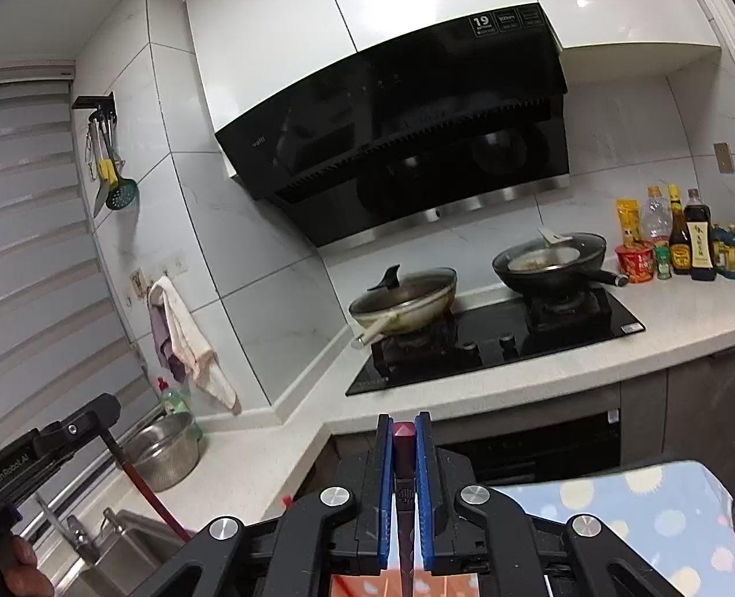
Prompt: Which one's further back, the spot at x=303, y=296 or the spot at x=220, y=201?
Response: The spot at x=303, y=296

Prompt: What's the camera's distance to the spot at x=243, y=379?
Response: 34.1 inches

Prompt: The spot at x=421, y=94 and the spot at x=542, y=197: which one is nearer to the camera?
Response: The spot at x=421, y=94

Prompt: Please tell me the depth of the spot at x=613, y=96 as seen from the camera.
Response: 33.7 inches

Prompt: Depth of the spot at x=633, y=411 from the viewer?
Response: 23.1 inches

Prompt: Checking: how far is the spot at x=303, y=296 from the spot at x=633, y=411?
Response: 39.2 inches

